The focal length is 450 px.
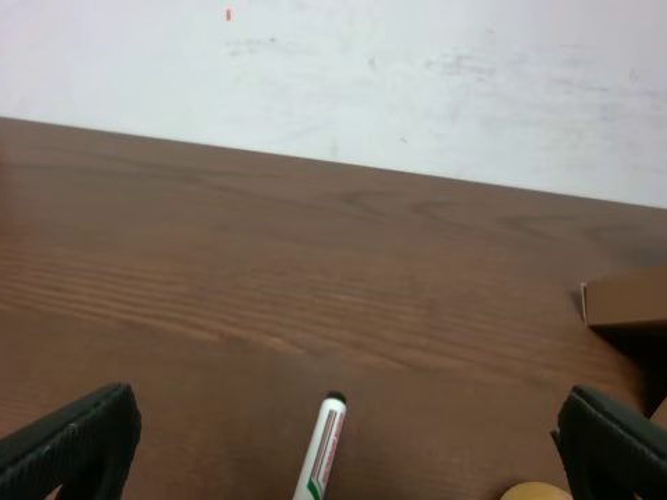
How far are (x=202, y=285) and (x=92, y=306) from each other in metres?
0.083

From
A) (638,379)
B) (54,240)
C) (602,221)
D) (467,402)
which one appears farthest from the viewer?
(602,221)

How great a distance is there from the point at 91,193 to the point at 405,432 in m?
0.412

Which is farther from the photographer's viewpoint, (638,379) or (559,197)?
(559,197)

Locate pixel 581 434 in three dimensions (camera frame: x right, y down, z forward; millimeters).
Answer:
(47, 35, 84)

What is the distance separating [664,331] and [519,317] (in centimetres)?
10.3

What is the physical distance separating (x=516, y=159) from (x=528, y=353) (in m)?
0.321

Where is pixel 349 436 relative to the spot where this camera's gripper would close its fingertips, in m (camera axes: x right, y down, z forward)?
(0.009, 0.080, 0.179)

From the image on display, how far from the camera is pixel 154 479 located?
0.795 ft

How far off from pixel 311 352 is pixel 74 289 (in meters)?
0.198

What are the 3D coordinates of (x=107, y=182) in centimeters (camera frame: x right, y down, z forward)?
(-25.6, -7.7, 51.6)

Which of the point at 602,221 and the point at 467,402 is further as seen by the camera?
the point at 602,221

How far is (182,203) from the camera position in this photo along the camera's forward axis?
493mm

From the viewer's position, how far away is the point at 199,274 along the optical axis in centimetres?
39.3

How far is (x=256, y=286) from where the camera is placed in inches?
15.19

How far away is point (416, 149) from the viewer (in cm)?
59.6

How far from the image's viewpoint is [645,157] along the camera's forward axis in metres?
0.558

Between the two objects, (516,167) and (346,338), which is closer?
(346,338)

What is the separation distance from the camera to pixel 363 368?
0.320m

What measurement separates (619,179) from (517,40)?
231 millimetres

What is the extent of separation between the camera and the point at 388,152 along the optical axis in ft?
1.978

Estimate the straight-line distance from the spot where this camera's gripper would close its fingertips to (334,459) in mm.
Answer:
188

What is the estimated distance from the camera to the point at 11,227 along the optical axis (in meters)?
0.426

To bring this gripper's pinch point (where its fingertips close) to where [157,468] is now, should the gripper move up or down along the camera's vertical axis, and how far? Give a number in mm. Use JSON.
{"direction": "down", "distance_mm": 86}

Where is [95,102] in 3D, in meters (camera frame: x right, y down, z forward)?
(-0.327, -0.203, 0.624)

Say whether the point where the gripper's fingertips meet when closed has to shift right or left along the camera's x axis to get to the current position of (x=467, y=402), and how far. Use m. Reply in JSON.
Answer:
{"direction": "right", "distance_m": 0.090}

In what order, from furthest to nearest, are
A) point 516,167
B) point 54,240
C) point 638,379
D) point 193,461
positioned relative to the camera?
point 516,167 > point 54,240 > point 638,379 > point 193,461
